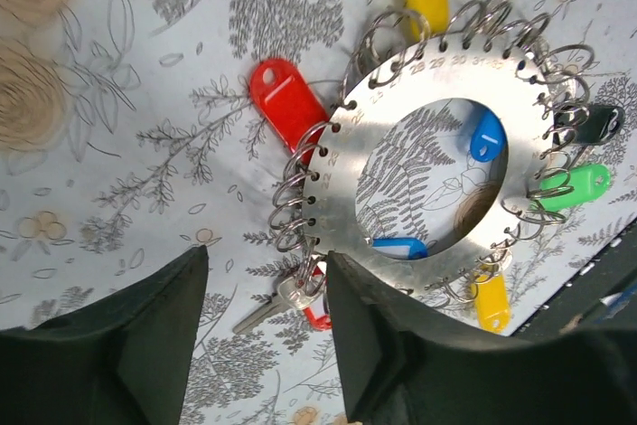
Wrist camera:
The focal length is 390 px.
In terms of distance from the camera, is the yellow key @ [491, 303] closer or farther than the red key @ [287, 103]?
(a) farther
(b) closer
(a)

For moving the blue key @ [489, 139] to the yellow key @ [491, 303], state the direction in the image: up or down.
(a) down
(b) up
(a)

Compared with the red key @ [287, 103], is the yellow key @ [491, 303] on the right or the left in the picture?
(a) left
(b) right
(b)

